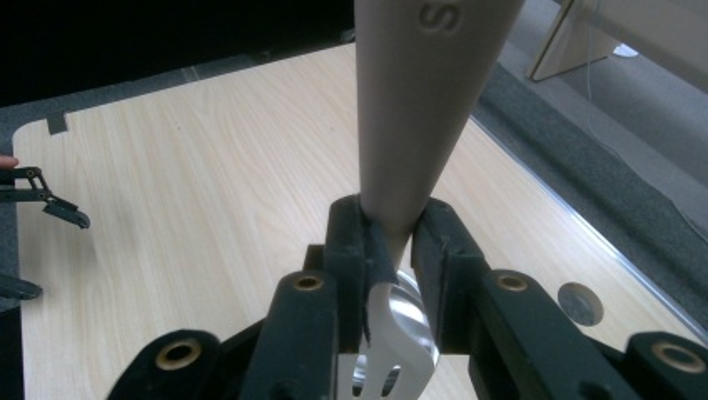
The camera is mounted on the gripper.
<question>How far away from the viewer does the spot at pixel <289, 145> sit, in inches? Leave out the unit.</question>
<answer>19.6</answer>
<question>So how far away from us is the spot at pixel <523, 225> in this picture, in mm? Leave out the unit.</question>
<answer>454</answer>
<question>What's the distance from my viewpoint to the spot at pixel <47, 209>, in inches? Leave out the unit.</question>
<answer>13.2</answer>
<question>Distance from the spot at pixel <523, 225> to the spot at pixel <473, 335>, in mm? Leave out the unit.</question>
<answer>422</answer>
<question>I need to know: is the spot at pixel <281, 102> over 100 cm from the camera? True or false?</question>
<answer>False.</answer>
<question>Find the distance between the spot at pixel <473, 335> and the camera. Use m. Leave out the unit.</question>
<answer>0.076</answer>
